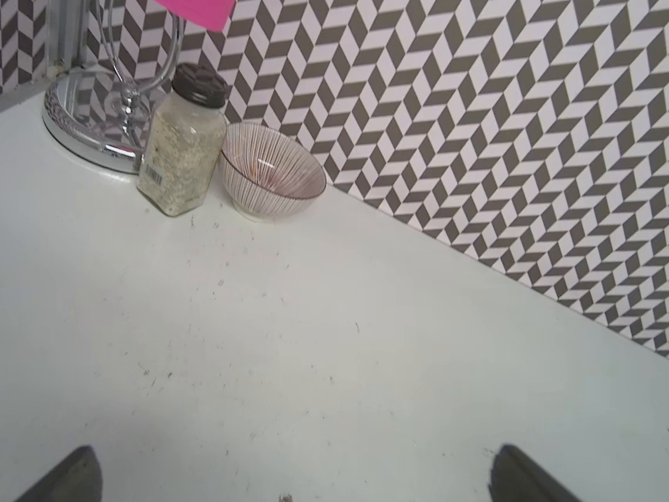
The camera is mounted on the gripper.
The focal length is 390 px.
Q1. Nudging the spice jar so it sits further from the image's vertical centre line means moving it which way, left or right?
A1. left

Q2. Laying a cloth over one half of the frame, left or right, which half leaves the spice jar covered?
A2. left

